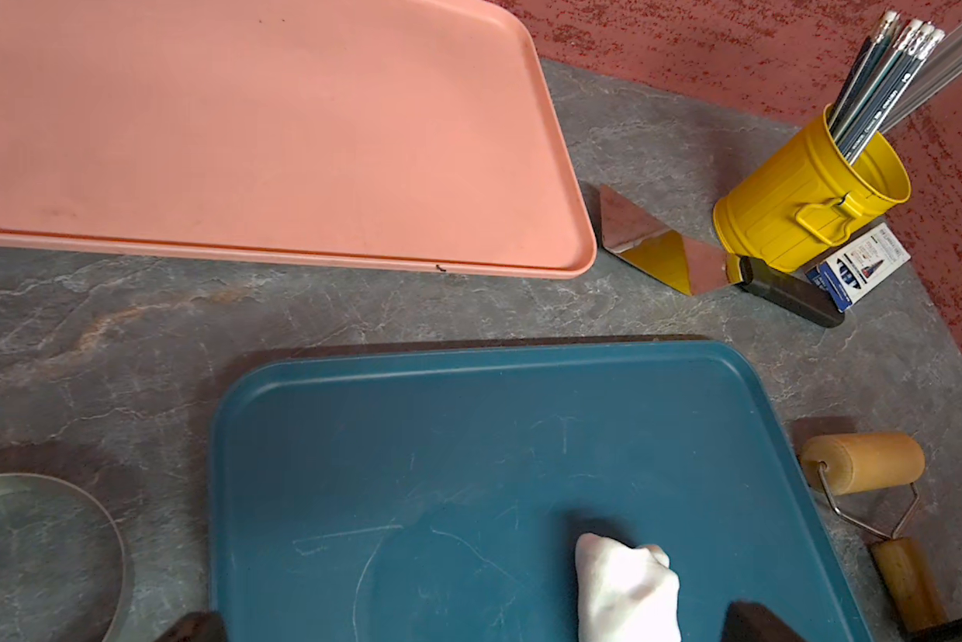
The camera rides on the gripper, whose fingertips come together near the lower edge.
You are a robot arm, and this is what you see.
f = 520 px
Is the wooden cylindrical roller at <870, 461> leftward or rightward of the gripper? right
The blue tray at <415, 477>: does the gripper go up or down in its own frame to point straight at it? down
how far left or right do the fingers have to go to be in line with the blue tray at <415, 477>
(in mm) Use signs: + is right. -31
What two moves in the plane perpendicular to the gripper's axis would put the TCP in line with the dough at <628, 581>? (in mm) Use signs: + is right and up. 73, -121
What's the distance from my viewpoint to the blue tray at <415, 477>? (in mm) 272
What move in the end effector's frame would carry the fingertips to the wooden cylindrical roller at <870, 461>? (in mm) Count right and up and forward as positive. 286, -157, 235
